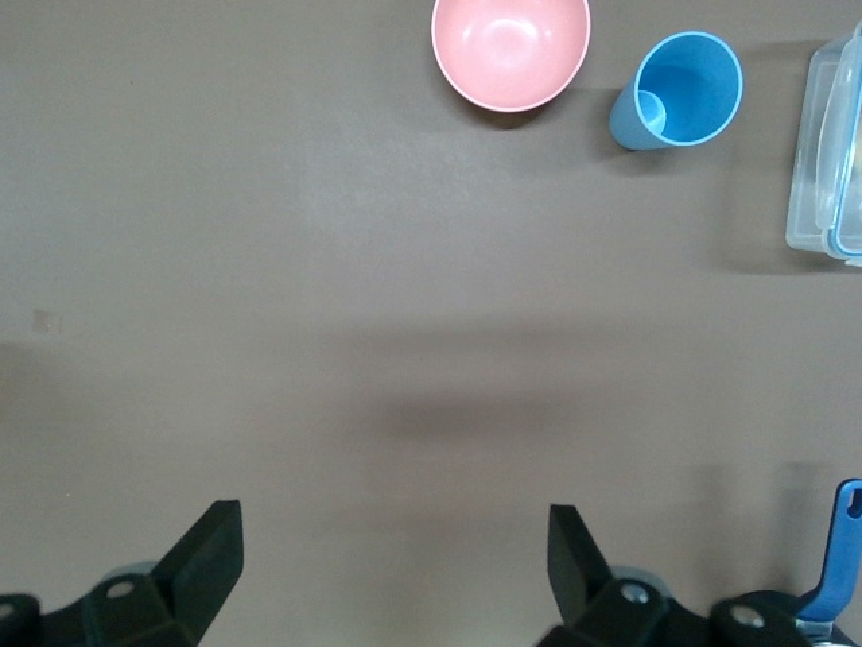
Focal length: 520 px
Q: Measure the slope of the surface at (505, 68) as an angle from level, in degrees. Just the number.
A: 7
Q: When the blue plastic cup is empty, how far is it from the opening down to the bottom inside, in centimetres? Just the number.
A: 10.4
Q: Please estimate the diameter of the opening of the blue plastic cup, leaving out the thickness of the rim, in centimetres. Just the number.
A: 7.5
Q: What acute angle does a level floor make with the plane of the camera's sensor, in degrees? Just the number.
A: 9
